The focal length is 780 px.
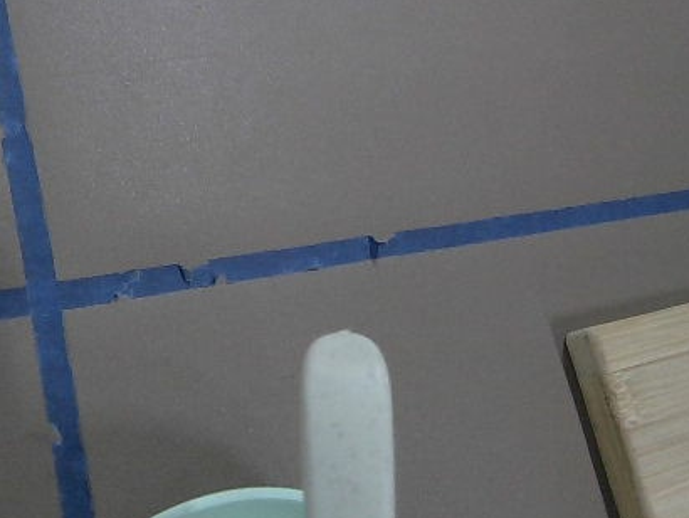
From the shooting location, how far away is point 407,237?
1.036ft

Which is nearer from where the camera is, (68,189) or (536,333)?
(68,189)

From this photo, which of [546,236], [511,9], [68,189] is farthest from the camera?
[511,9]

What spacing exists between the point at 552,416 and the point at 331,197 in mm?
126

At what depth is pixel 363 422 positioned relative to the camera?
0.375 ft

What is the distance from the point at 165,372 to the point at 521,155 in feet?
0.604

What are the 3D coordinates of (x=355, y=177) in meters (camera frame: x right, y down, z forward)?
(0.004, -0.033, 0.313)

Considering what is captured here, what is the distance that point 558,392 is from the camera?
0.328 meters

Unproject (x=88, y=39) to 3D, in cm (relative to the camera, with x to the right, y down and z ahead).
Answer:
(-9.4, -8.1, 28.0)

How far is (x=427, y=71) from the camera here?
34.0 cm

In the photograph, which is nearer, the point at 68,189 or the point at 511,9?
the point at 68,189

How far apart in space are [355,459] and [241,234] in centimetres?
18.1

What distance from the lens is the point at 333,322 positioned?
29.4 cm

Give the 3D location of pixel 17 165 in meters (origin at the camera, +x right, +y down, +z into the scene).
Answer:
(-0.111, -0.032, 0.259)

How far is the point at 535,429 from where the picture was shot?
319mm

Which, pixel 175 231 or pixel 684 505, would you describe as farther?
pixel 684 505

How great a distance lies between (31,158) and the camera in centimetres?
26.2

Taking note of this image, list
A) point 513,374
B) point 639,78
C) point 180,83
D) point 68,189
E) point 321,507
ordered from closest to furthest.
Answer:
point 321,507 < point 68,189 < point 180,83 < point 513,374 < point 639,78

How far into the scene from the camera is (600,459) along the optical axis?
0.328 m

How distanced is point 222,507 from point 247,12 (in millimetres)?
194

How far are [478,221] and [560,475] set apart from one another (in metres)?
0.106

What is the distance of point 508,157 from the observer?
1.138 ft

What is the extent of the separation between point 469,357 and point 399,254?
4.9cm
